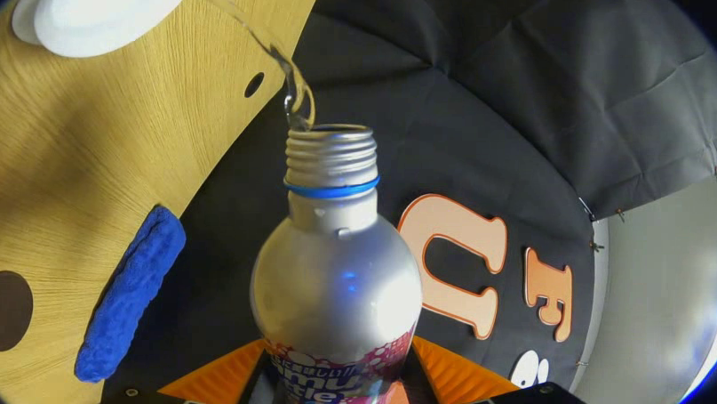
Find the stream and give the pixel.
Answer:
(263,44)

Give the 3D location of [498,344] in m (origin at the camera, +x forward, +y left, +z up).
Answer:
(0.427, -0.311, -0.329)

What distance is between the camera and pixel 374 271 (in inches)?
3.19

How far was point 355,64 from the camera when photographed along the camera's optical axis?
1.567 ft

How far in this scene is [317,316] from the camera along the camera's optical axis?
7.5cm

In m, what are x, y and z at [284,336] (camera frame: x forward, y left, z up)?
(0.079, 0.025, -0.052)

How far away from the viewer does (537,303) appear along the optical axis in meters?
0.471

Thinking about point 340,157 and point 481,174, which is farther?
point 481,174

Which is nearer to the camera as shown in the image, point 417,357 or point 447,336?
point 417,357

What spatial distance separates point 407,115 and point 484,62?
0.242m

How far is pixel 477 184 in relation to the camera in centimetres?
48.3

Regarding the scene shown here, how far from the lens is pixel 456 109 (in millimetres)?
467

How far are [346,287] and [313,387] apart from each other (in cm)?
6.0

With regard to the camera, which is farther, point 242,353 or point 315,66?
point 315,66

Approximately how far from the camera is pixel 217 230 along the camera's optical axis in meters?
0.401

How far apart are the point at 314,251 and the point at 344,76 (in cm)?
50.8

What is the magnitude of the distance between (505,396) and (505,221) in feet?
1.714

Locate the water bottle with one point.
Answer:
[335,277]

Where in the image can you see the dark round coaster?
(1, 311)

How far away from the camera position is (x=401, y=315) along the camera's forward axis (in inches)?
3.28
